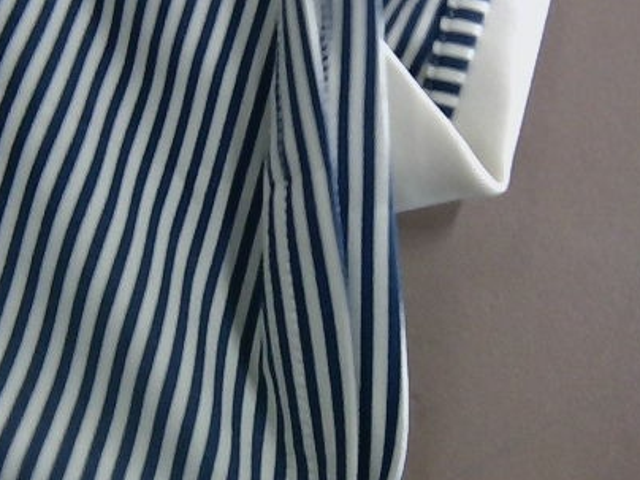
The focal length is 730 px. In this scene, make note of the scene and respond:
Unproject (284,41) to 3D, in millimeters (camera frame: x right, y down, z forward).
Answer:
(-9, -51, 186)

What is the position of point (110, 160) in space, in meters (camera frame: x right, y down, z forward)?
(-0.054, -0.020, 0.185)

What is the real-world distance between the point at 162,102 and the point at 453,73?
78 mm

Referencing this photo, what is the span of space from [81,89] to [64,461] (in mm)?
93

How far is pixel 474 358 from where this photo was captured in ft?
0.685

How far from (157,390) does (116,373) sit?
11mm

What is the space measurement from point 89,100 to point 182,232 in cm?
4.1

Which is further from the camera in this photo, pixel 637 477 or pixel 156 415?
pixel 637 477

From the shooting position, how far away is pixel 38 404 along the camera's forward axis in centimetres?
18.1

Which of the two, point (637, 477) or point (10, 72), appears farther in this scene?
point (637, 477)

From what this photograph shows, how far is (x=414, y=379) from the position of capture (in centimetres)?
20.6

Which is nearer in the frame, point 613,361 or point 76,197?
point 76,197

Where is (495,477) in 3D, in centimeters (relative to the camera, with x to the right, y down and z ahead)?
(4.9, 6.6, 20.8)

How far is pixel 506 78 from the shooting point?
0.200m

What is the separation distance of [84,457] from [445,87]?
0.439 feet

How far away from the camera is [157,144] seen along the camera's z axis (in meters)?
0.188

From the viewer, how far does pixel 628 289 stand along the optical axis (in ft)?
0.720

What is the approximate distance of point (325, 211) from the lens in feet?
0.578

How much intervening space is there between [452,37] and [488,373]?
0.094 meters

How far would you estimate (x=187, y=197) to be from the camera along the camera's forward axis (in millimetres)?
190

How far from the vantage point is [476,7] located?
19.9cm
